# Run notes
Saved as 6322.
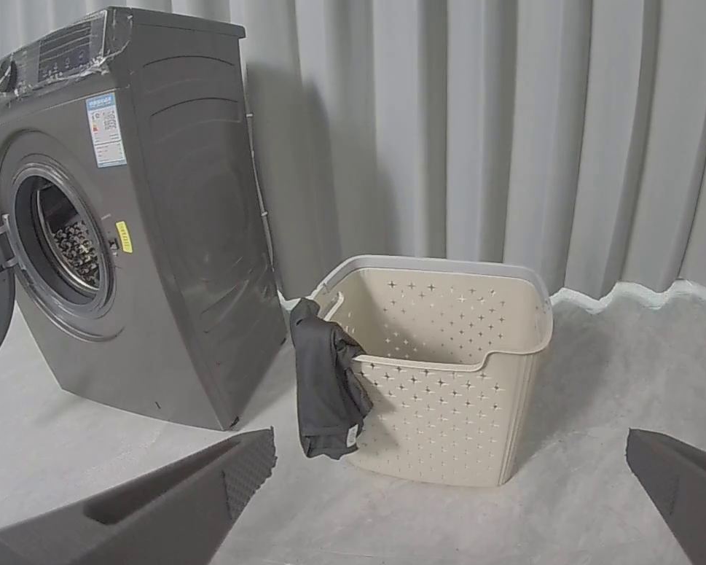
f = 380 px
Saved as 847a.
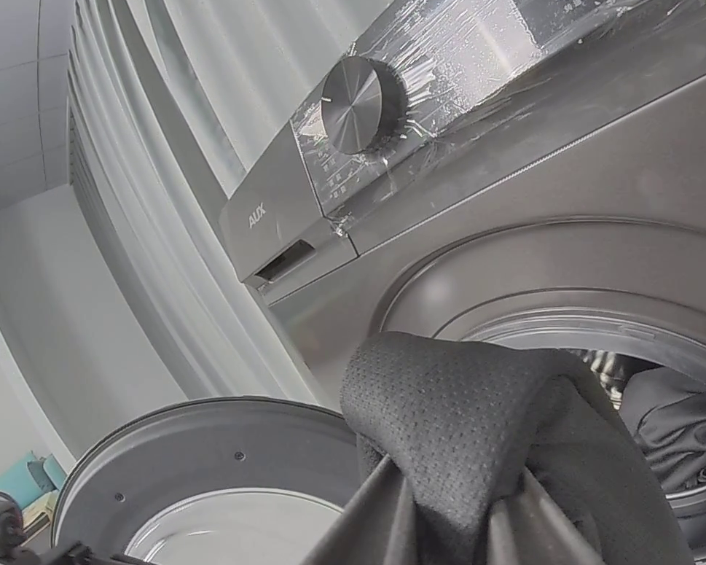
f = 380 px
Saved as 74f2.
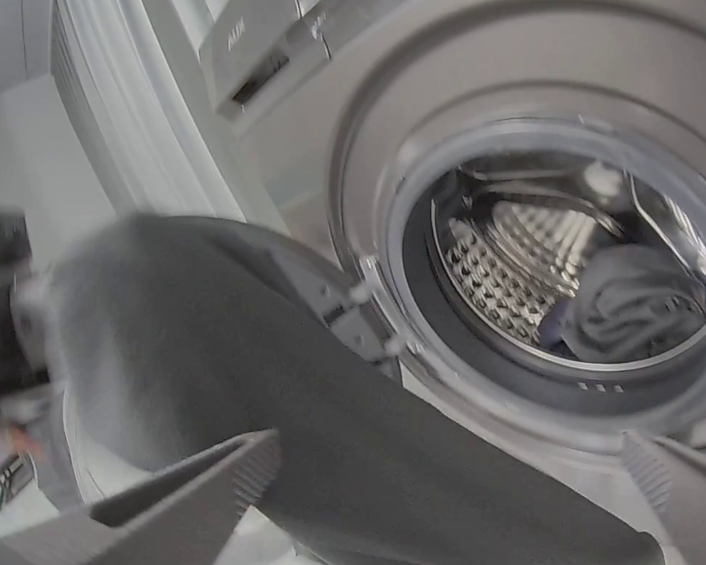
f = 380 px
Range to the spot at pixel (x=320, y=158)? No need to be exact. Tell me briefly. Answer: Depth: 36 cm.
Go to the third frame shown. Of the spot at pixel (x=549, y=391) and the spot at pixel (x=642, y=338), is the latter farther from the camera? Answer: No.
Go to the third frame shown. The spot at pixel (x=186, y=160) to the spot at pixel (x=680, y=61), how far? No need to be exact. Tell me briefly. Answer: About 184 cm, straight-line.
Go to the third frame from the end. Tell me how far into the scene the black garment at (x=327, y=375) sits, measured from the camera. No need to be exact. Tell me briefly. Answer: Estimated at 54 cm.
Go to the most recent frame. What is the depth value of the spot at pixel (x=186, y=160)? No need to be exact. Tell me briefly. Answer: That's 165 cm.
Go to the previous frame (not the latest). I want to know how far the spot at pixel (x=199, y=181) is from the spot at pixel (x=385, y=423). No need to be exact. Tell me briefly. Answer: Somewhere around 157 cm.
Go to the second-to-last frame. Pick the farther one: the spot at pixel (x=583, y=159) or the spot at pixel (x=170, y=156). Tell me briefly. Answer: That's the spot at pixel (x=170, y=156).
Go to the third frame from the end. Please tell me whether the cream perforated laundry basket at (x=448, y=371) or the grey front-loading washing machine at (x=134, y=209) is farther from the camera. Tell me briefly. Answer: the grey front-loading washing machine
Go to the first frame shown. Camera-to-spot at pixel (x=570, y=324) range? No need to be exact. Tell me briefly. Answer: Somewhere near 102 cm.
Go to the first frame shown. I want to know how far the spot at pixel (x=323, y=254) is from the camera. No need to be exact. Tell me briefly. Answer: The depth is 127 cm.
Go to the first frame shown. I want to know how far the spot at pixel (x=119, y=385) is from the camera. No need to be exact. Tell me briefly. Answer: Looks like 88 cm.
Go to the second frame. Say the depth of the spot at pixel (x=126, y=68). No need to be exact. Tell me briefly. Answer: The depth is 150 cm.
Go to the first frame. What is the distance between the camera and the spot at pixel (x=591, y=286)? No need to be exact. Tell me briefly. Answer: I'd estimate 107 cm.
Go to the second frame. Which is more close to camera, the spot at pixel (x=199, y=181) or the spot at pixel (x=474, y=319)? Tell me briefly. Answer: That would be the spot at pixel (x=474, y=319).
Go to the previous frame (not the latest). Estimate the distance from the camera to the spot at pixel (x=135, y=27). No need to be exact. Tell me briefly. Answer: It's about 139 cm away.
